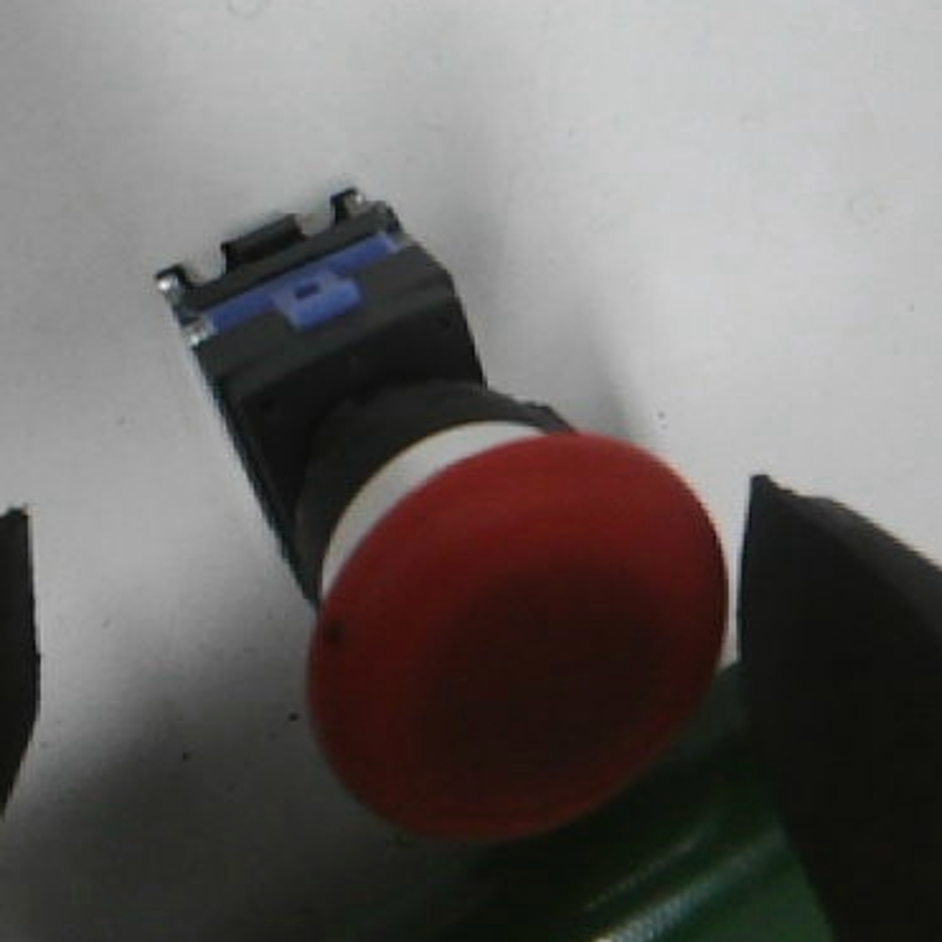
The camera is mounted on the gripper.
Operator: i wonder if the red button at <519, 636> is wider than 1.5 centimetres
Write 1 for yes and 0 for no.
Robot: 1
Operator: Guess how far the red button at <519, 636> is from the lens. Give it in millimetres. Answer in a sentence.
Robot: Looking through the camera, the red button at <519, 636> is about 103 millimetres away.
